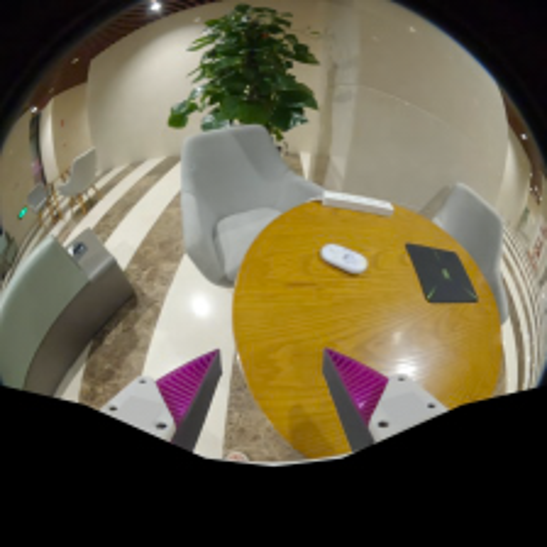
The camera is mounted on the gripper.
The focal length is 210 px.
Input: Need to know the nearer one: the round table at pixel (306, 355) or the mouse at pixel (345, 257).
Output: The round table is nearer the lens.
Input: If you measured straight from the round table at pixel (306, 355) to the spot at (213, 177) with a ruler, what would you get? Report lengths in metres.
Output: ~0.939m
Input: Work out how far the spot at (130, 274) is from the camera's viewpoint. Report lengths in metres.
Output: Approximately 1.358m.
